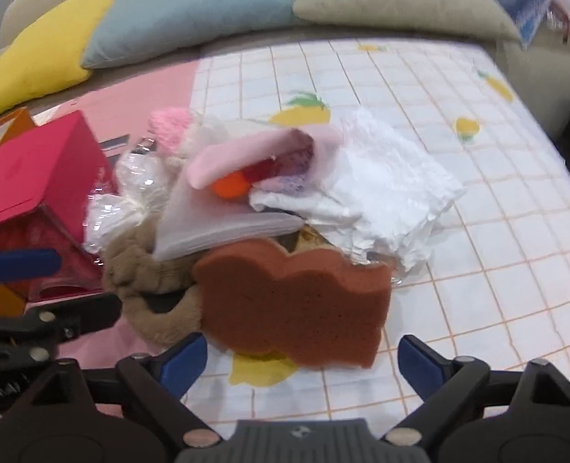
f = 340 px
Question: Say the depth of the sponge @ (295,306). I need it in cm. No need to be exact.
Answer: 20 centimetres.

Question: Please give distance of the spot at pixel (27,220) from the spot at pixel (255,206). I need it in cm. No need to be exact.
Answer: Estimated: 18 centimetres.

Question: Give me the range from the camera to the spot at pixel (27,220). I need it in cm. No need to be exact.
Answer: Depth: 20 centimetres.

Question: Depth of the white fabric @ (381,187) from the viewer (cm)? No need to be exact.
Answer: The camera is 23 centimetres from the white fabric @ (381,187).

Question: Between the spot at pixel (174,292) and the spot at pixel (90,109), which is further from where the shot was taken?
Answer: The spot at pixel (90,109).

Question: The white fabric @ (381,187) and the sponge @ (295,306): distance (cm)? No need to be exact.
Answer: It comes to 10 centimetres.

Question: distance from camera to the spot at pixel (565,213) (cm)? No need to be exact.
Answer: 27 centimetres from the camera.

Question: Along the viewing direction, how far away is the spot at pixel (255,206) (cm)? No need to be exact.
Answer: The spot at pixel (255,206) sits about 24 centimetres away.

